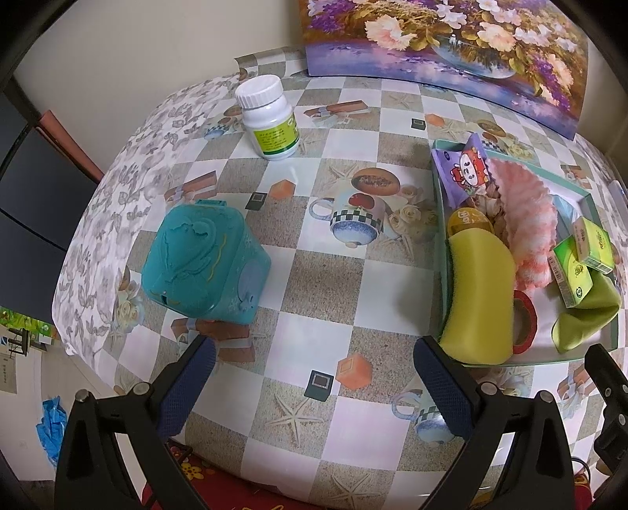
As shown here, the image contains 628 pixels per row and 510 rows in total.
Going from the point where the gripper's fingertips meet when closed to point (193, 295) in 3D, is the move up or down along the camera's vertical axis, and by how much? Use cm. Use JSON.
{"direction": "up", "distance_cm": 1.8}

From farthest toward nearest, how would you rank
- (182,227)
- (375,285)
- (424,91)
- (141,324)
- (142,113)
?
(142,113), (424,91), (141,324), (375,285), (182,227)

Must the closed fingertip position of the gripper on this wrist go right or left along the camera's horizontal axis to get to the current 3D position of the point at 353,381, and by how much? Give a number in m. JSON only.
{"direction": "right", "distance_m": 0.034}

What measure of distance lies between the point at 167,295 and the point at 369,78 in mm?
457

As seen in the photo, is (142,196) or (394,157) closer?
(394,157)

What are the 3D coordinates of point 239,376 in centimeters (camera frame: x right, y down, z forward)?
(-6.8, 9.8, 19.9)

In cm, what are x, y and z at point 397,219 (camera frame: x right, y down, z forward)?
(8.4, -4.9, 22.5)

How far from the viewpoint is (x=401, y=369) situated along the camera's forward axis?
180mm

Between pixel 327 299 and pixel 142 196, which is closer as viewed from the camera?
pixel 327 299

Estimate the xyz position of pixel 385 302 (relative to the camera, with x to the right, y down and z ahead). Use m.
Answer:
(0.063, 0.029, 0.201)

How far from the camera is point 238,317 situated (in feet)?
0.61

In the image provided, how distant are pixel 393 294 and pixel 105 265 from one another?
41.8 centimetres

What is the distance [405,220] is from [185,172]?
0.32m

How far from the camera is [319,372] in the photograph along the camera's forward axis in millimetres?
190

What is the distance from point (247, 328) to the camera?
21.3 cm

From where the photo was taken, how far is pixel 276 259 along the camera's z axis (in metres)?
0.23

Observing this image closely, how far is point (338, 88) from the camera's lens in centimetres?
32.5

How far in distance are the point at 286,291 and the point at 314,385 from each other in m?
0.09

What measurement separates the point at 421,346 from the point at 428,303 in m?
0.11

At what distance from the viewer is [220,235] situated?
149 mm

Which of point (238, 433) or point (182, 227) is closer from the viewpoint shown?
point (182, 227)

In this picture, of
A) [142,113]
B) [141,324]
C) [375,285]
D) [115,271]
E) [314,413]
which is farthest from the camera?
[142,113]

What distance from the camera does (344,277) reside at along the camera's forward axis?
0.708 feet

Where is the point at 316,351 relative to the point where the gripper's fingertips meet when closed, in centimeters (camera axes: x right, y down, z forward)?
(0.4, 3.5, 6.6)

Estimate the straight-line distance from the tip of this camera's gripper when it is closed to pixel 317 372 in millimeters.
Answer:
79

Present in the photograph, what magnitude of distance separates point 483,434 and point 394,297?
162mm

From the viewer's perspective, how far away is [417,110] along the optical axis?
27.9cm
